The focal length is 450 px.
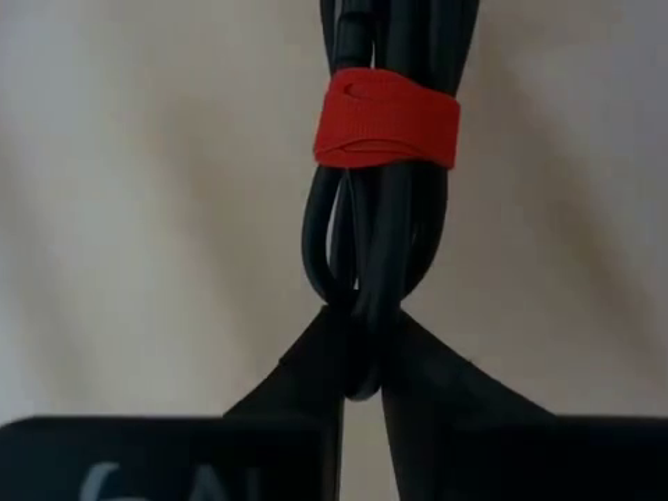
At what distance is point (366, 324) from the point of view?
0.09 m

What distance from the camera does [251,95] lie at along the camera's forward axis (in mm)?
177

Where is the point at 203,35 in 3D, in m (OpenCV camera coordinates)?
(-0.053, -0.088, 0.184)

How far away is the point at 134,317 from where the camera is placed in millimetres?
211

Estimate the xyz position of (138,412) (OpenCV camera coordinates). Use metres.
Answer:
(-0.095, 0.079, 0.215)

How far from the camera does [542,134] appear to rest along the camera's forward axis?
0.14m

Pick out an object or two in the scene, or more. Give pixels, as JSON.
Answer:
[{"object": "red tie", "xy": [386, 120]}]

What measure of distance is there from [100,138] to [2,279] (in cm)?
11.0

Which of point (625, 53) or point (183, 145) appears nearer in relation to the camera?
point (625, 53)

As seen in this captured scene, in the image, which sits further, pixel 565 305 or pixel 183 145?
pixel 183 145

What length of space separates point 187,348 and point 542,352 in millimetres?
144

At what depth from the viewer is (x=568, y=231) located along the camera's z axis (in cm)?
13.9

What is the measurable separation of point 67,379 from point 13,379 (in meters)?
0.05

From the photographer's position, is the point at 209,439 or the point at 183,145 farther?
the point at 183,145

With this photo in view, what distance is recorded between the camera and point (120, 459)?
0.03 metres

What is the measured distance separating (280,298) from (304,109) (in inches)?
2.90

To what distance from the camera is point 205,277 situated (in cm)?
19.3

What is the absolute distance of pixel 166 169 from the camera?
197 mm
